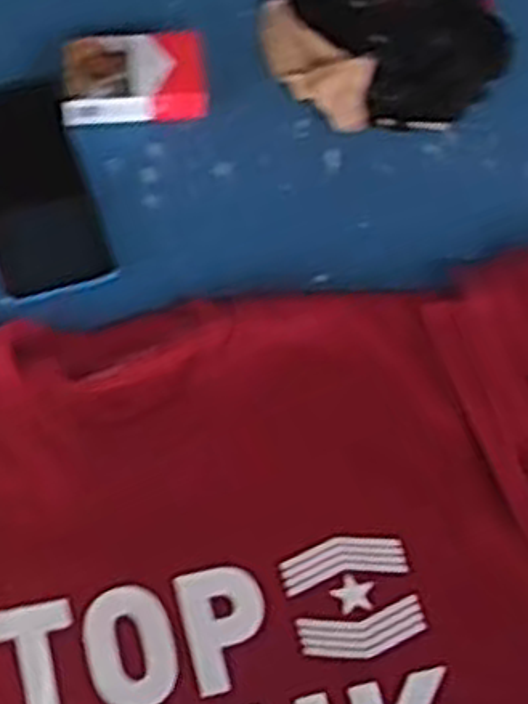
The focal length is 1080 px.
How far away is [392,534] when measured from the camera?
61.6cm

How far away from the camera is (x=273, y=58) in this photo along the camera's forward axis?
788 millimetres

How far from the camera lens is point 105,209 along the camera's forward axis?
2.347 feet

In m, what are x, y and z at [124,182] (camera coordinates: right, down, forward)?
(-0.094, -0.113, 0.730)

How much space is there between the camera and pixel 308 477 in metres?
0.629

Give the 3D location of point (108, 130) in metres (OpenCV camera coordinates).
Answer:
(-0.107, -0.150, 0.744)

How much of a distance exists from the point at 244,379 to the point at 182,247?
109 millimetres

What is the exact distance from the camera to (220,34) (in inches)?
31.53

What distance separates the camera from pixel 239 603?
0.588 meters

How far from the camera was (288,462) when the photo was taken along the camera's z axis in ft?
2.073

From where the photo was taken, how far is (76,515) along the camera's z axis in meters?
0.602

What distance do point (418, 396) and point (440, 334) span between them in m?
0.048

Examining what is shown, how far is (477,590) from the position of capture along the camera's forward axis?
60.0cm

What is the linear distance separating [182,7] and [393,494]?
0.414m

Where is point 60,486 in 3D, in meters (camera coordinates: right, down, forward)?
(-0.117, 0.078, 0.608)
